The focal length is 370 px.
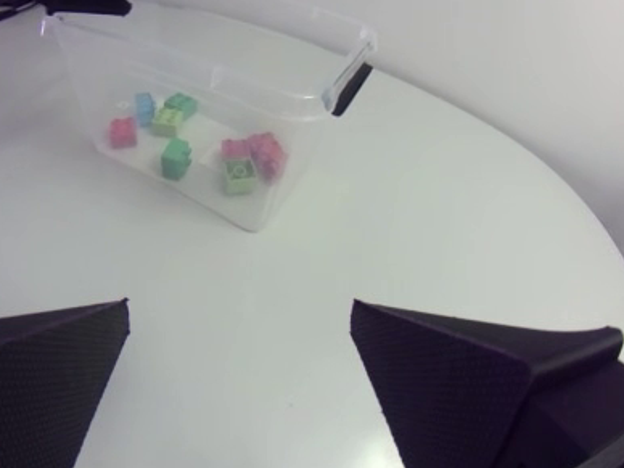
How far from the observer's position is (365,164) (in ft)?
1.519

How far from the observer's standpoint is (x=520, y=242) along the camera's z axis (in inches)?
18.02

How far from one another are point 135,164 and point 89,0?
187 mm

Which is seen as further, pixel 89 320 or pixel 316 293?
pixel 316 293

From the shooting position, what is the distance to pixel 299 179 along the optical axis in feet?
1.374

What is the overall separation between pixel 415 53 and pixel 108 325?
27.28 inches

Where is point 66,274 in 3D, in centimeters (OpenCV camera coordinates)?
(-22.0, 4.0, 27.8)

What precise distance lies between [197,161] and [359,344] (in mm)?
253

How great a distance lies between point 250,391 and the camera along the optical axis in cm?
26.8

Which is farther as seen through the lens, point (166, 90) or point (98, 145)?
point (98, 145)

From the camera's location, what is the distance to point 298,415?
266mm

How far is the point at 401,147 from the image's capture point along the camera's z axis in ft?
1.669

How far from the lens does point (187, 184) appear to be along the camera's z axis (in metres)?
0.344

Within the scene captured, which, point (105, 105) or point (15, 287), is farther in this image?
point (105, 105)

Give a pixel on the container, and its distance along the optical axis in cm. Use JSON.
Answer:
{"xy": [225, 4], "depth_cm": 34.0}

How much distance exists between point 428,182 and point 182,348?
1.202 ft

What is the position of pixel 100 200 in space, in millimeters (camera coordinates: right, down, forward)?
(-218, -34, 333)

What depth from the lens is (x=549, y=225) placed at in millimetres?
502
